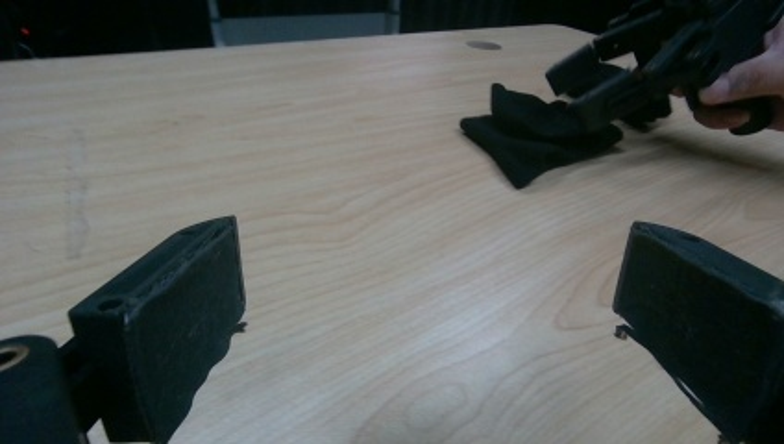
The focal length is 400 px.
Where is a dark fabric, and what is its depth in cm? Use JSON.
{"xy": [529, 135], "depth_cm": 28.1}
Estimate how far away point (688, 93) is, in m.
0.277
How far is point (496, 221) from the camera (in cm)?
22.8
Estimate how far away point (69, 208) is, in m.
0.213
